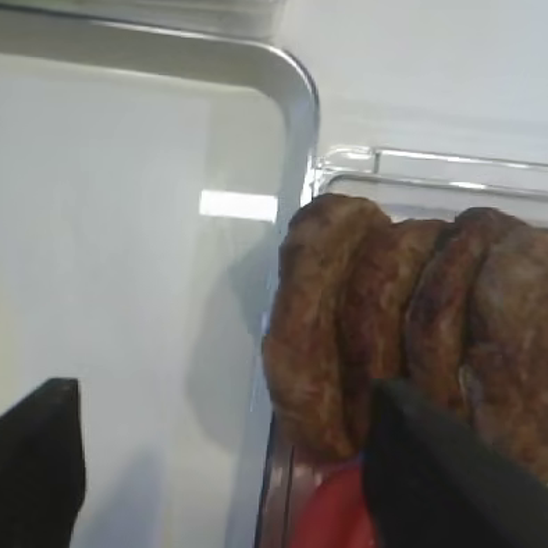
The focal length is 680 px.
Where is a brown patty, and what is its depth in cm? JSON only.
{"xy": [394, 252], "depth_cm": 21.6}
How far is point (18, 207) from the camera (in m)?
0.277
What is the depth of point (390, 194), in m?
0.278
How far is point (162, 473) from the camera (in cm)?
26.6
